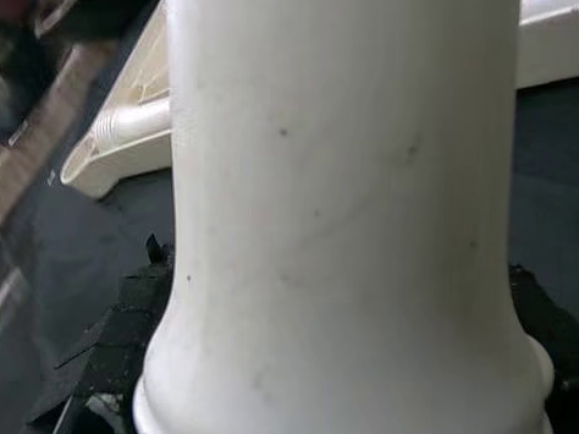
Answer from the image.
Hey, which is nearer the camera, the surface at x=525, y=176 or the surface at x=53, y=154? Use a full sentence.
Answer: Depth-wise, of the surface at x=525, y=176 and the surface at x=53, y=154, the nearer is the surface at x=525, y=176.
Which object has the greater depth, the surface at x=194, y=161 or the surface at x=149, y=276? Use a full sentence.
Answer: Given the surface at x=194, y=161 and the surface at x=149, y=276, the farther one from the lens is the surface at x=149, y=276.
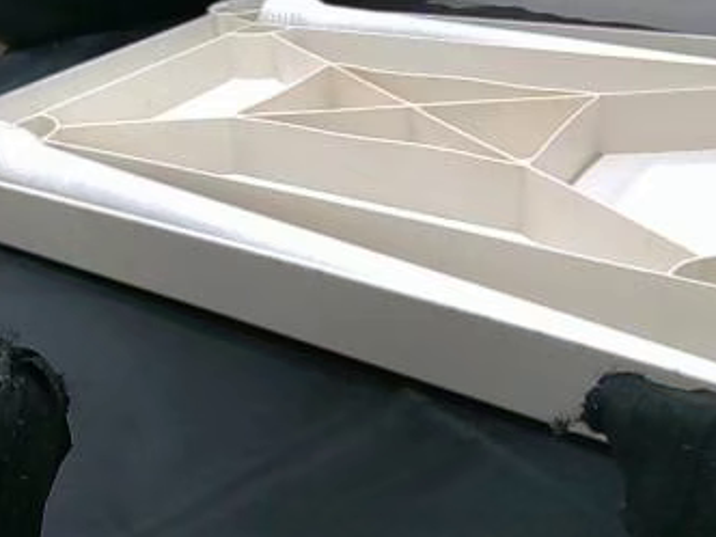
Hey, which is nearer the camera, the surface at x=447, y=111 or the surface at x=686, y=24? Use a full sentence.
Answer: Depth-wise, of the surface at x=447, y=111 and the surface at x=686, y=24, the nearer is the surface at x=447, y=111.
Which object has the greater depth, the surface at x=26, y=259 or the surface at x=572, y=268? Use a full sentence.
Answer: Given the surface at x=26, y=259 and the surface at x=572, y=268, the farther one from the lens is the surface at x=26, y=259.
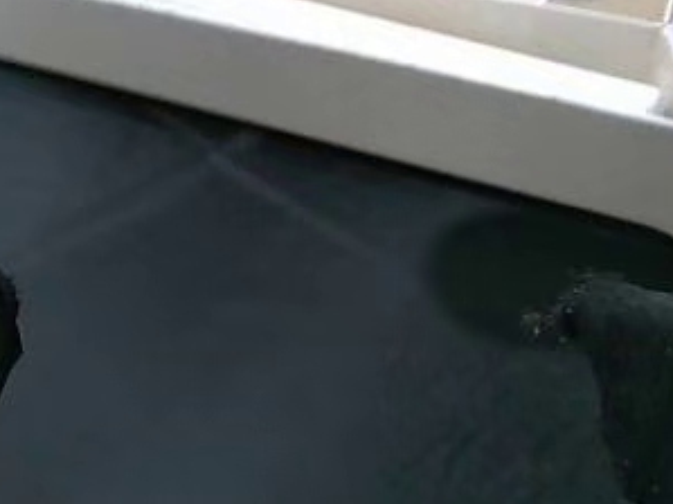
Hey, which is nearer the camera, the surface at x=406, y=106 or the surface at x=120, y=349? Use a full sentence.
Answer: Depth-wise, of the surface at x=406, y=106 and the surface at x=120, y=349, the nearer is the surface at x=120, y=349.
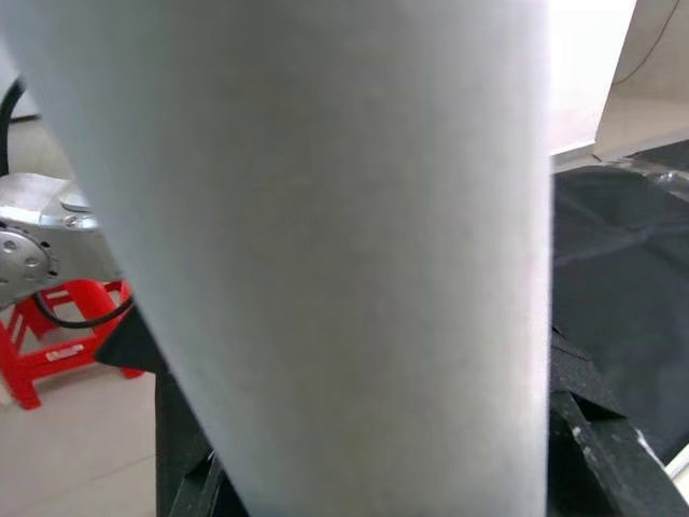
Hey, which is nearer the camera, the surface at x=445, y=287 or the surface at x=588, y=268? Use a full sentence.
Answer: Depth-wise, of the surface at x=445, y=287 and the surface at x=588, y=268, the nearer is the surface at x=445, y=287.
